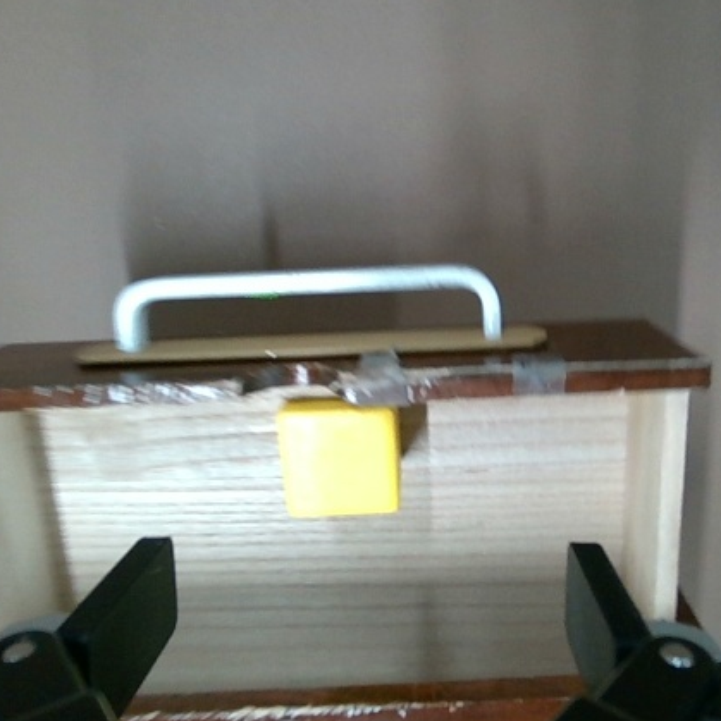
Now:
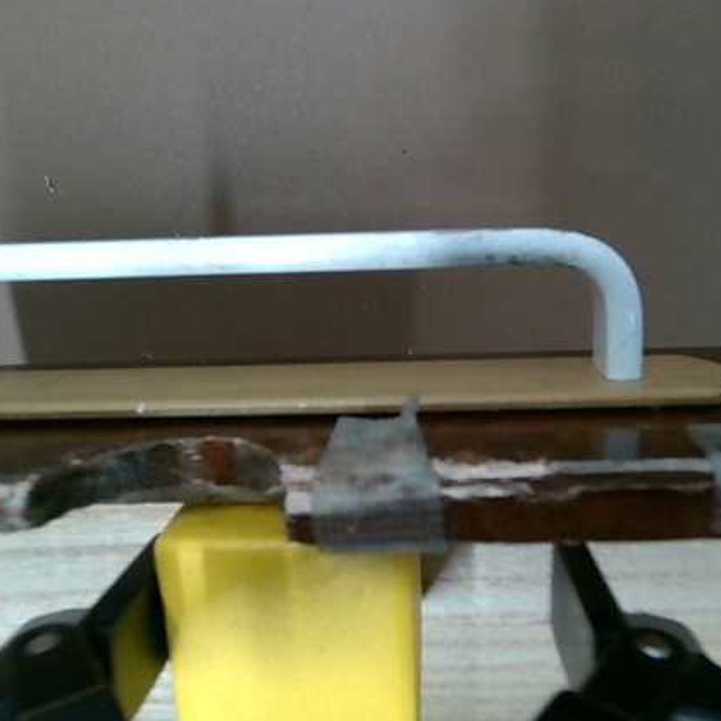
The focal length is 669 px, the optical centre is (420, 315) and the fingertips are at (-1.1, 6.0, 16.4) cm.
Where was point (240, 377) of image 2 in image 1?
[310, 339]
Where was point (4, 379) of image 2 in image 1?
[199, 342]
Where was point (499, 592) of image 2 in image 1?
[443, 455]
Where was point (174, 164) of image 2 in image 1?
[240, 209]
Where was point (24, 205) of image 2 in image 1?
[142, 236]
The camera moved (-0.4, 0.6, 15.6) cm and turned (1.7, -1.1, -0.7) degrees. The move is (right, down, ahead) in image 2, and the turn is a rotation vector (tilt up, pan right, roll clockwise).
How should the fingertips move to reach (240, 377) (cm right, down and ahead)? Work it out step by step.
Same point in image 1: (310, 339)
Lens distortion: small
Corrected for the turn = (310, 339) rotated by (-1.7, 1.1, 0.7) degrees = (323, 358)
Disparity in x = 323 - 240 = 83 px
Pixels from centre = 323 - 420 = -97 px
Depth = (focal length * move right - pixels from centre * move ahead) / disparity = (669 * (-0.4) - (-97) * 15.6) / 83 = (-267.6 - (-1513.2)) / 83 = 1245.6 / 83 = 15.0 cm
Right of the camera = (x - centre x) * depth / focal length = (240 - 420) * 15.0 / 669 = -4.0 cm
Down from the camera = (y - centre y) * depth / focal length = (377 - 315) * 15.0 / 669 = 1.4 cm
From the fingertips = (right, down, depth) - fingertips = (-4.0, 1.4, 15.0) - (-1.1, 6.0, 16.4) = (-2.9, -4.6, -1.4) cm
Between the fingers? no
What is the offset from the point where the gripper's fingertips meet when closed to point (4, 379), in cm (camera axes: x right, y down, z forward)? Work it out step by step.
Same point in image 1: (199, 342)
Lens distortion: small
Corrected for the turn = (199, 342) rotated by (-1.7, 1.1, 0.7) degrees = (212, 359)
Disparity in x = 212 - 4 = 208 px
Pixels from centre = 212 - 420 = -208 px
Depth = (focal length * move right - pixels from centre * move ahead) / disparity = (669 * (-0.4) - (-208) * 15.6) / 208 = (-267.6 - (-3244.8)) / 208 = 2977.2 / 208 = 14.3 cm
Right of the camera = (x - centre x) * depth / focal length = (4 - 420) * 14.3 / 669 = -8.9 cm
Down from the camera = (y - centre y) * depth / focal length = (379 - 315) * 14.3 / 669 = 1.4 cm
From the fingertips = (right, down, depth) - fingertips = (-8.9, 1.4, 14.3) - (-1.1, 6.0, 16.4) = (-7.8, -4.6, -2.1) cm
Between the fingers? no
